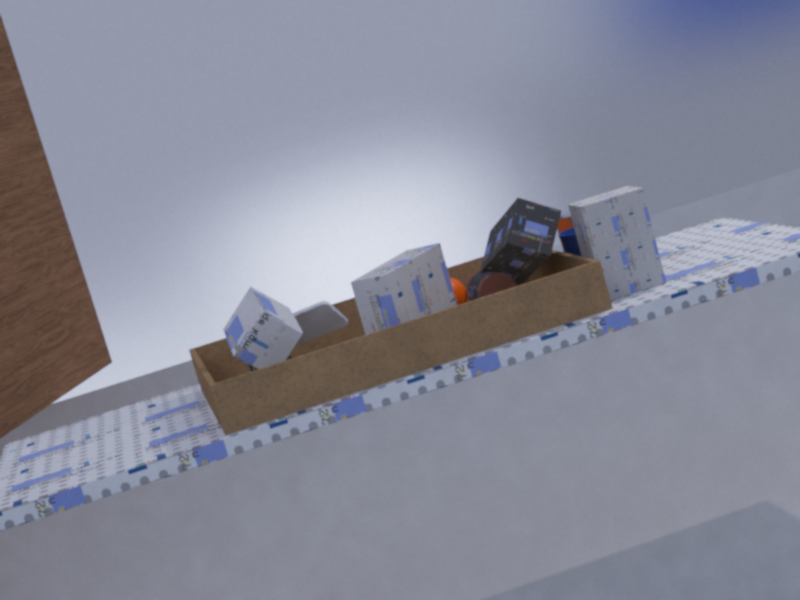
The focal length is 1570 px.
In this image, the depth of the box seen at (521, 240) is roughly 2.4 m.
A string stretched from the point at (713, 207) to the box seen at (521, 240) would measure 4.7 m.
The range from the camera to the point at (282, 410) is 2.2 m.
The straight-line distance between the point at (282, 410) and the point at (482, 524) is 1.3 m.
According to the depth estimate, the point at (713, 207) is 6.9 m from the camera.
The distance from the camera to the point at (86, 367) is 7.2 m.
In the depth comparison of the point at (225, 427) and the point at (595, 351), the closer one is the point at (225, 427).
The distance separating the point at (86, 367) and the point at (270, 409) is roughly 5.1 m.
